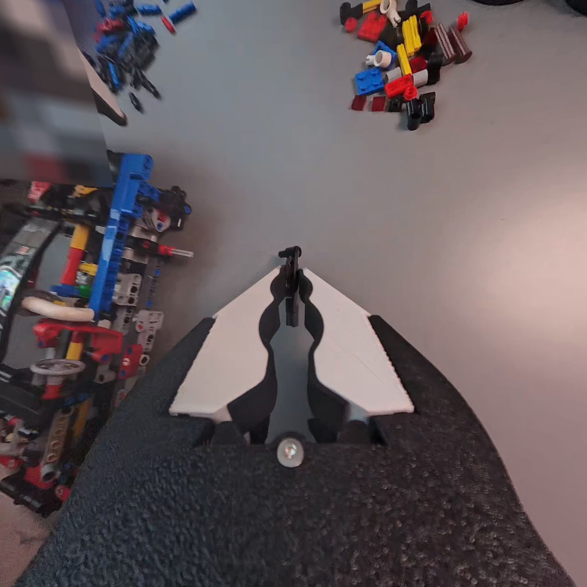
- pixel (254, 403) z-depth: 6.9 centimetres
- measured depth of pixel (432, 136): 15.3 centimetres
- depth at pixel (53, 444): 15.5 centimetres
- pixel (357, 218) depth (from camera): 15.9 centimetres
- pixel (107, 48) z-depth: 22.7 centimetres
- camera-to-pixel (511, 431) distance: 12.8 centimetres
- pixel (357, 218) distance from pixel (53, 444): 24.0 centimetres
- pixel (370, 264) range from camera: 15.4 centimetres
